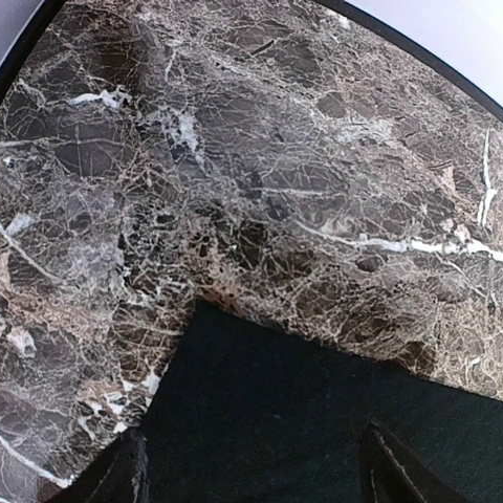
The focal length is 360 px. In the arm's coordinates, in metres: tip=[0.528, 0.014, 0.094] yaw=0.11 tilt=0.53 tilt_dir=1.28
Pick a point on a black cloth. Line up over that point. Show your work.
Black cloth: at (260, 414)
Spot straight below the gripper: (219, 377)
Gap right in the image ≈ 0.020 m
Gap up in the image ≈ -0.021 m
Image right, in the arm's axes = (cos(yaw), sin(yaw)) = (cos(0.11), sin(0.11)) = (0.994, 0.110)
Image up, in the arm's axes = (-sin(yaw), cos(yaw)) = (-0.110, 0.994)
Move = gap right * image right + gap up * image up = 0.020 * (0.994, 0.110) + (-0.021) * (-0.110, 0.994) = (0.022, -0.019) m
Goal = tip + move = (0.528, 0.014) + (0.022, -0.019) = (0.550, -0.005) m
Length of the move = sqrt(0.022^2 + (-0.019)^2) = 0.029 m
Lined up before moving (within 0.02 m)? 0.029 >= 0.02, so no
